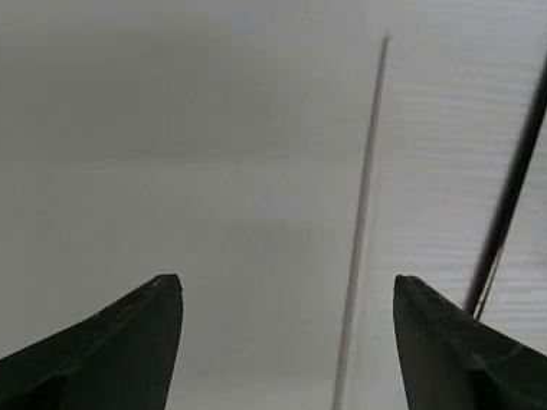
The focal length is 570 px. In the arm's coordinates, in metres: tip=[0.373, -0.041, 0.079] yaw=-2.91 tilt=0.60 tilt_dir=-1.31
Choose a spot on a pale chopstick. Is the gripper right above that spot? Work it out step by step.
Pale chopstick: at (356, 261)
Spot straight below the gripper: (292, 224)
Offset right in the image: about 0.024 m
Offset up in the image: about -0.014 m
Image right, in the arm's axes = (cos(yaw), sin(yaw)) = (cos(-2.91), sin(-2.91)) = (-0.973, -0.230)
Image up, in the arm's axes = (-sin(yaw), cos(yaw)) = (0.230, -0.973)
Move = offset right * image right + offset up * image up = 0.024 * (-0.973, -0.230) + (-0.014) * (0.230, -0.973) = (-0.027, 0.008) m
Target = tip + move = (0.373, -0.041) + (-0.027, 0.008) = (0.346, -0.033) m
Distance to move = sqrt((-0.027)^2 + 0.008^2) = 0.028 m
Lined up (within 0.02 m)? 0.028 >= 0.02, so no
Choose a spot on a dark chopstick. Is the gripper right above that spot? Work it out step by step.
Dark chopstick: at (516, 176)
Spot straight below the gripper: (292, 224)
Offset right in the image: about 0.080 m
Offset up in the image: about 0.018 m
Image right, in the arm's axes = (cos(yaw), sin(yaw)) = (cos(-2.91), sin(-2.91)) = (-0.973, -0.230)
Image up, in the arm's axes = (-sin(yaw), cos(yaw)) = (0.230, -0.973)
Move = offset right * image right + offset up * image up = 0.080 * (-0.973, -0.230) + 0.018 * (0.230, -0.973) = (-0.074, -0.036) m
Target = tip + move = (0.373, -0.041) + (-0.074, -0.036) = (0.299, -0.077) m
Distance to move = sqrt((-0.074)^2 + (-0.036)^2) = 0.082 m
Lined up (within 0.02 m)? 0.082 >= 0.02, so no
